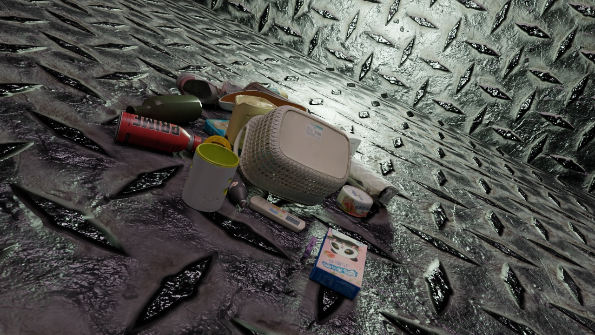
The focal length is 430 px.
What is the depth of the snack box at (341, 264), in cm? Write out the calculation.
Edge pixels: (353, 238), (329, 288)
Real span ≈ 10.4 cm
Span in pixels = sqrt((353 - 329)^2 + (288 - 238)^2) = 55 px
Distance from the camera = focal length * real span / span in pixels = 430 * 10.4 / 55 = 81.3 cm
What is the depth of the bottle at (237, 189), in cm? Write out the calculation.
Edge pixels: (235, 171), (243, 208)
Real span ≈ 7.7 cm
Span in pixels = sqrt((243 - 235)^2 + (208 - 171)^2) = 38 px
Distance from the camera = focal length * real span / span in pixels = 430 * 7.7 / 38 = 87.1 cm
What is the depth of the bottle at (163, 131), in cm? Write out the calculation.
Edge pixels: (117, 124), (200, 143)
Real span ≈ 18.6 cm
Span in pixels = sqrt((200 - 117)^2 + (143 - 124)^2) = 85 px
Distance from the camera = focal length * real span / span in pixels = 430 * 18.6 / 85 = 94.1 cm
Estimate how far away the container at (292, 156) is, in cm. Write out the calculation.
Edge pixels: (240, 131), (346, 183)
Real span ≈ 26.0 cm
Span in pixels = sqrt((346 - 240)^2 + (183 - 131)^2) = 118 px
Distance from the camera = focal length * real span / span in pixels = 430 * 26.0 / 118 = 94.7 cm
